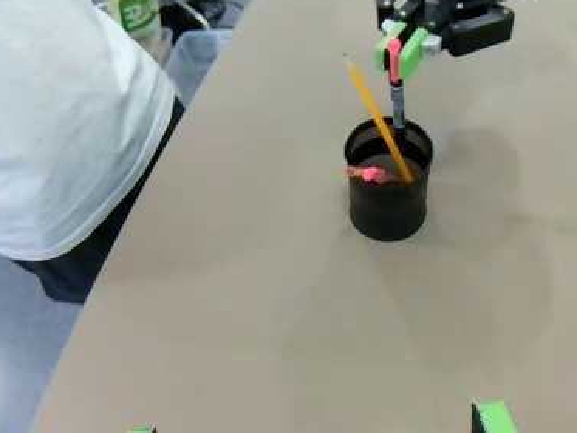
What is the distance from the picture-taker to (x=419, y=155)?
1.743 feet

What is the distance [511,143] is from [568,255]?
15.5 centimetres

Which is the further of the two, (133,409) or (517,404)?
(133,409)

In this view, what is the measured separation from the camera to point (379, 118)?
49.0 centimetres

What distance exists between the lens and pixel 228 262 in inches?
23.12

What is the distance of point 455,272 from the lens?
543 mm

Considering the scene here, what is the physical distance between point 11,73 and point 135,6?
1371 millimetres

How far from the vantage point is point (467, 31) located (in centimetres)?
44.1

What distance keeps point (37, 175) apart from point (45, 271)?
0.698ft

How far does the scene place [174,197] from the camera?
643 millimetres

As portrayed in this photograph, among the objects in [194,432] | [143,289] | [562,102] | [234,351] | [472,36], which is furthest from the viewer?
[562,102]

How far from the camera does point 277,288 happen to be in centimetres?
56.3

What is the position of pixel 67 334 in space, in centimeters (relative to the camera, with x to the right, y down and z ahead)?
(-68.6, 35.2, 161.8)

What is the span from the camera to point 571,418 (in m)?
0.448

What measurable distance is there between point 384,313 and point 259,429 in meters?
0.164

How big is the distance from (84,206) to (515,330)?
22.57 inches

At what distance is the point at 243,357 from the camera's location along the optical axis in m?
0.529

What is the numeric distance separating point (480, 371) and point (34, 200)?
0.574 meters

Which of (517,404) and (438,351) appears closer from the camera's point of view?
(517,404)

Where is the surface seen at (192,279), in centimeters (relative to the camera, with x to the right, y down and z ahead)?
(-10.1, 6.5, 58.3)

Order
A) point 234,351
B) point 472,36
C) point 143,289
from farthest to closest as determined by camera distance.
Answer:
point 143,289 > point 234,351 > point 472,36

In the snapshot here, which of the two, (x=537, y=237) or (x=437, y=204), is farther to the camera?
(x=437, y=204)

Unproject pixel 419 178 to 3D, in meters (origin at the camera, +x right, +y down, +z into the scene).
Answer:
(0.119, -0.035, 0.500)
